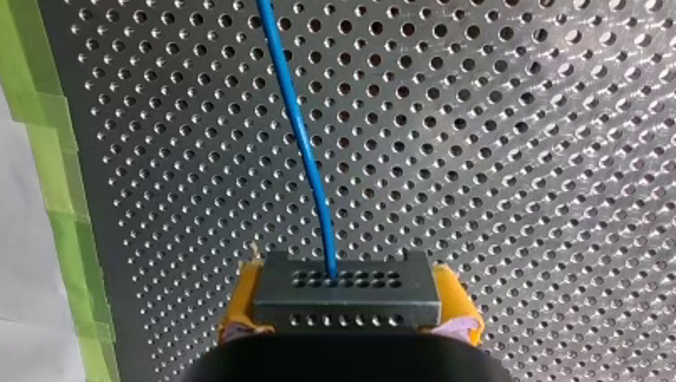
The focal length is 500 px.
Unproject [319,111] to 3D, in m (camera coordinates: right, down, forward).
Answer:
(-0.013, -0.057, 0.363)

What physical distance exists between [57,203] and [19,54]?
12.8 centimetres

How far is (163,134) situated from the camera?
1.273 ft

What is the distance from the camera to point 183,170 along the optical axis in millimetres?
400

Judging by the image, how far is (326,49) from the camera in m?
0.338

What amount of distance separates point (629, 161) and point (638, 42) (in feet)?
0.261

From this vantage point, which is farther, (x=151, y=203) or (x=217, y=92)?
(x=151, y=203)

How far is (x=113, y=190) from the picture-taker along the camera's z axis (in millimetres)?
420

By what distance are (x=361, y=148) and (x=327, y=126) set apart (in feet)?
0.095

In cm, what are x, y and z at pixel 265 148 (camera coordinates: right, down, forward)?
(-5.4, -3.2, 38.0)

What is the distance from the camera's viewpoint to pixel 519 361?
442mm

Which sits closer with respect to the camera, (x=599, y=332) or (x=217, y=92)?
(x=217, y=92)

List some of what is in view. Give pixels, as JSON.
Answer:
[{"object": "blue cable", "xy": [301, 133]}, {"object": "connector", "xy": [346, 289]}]

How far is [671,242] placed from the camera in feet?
1.204

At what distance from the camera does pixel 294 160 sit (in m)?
0.382

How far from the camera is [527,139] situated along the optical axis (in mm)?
346

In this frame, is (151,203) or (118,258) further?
(118,258)

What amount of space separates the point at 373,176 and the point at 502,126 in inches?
3.82
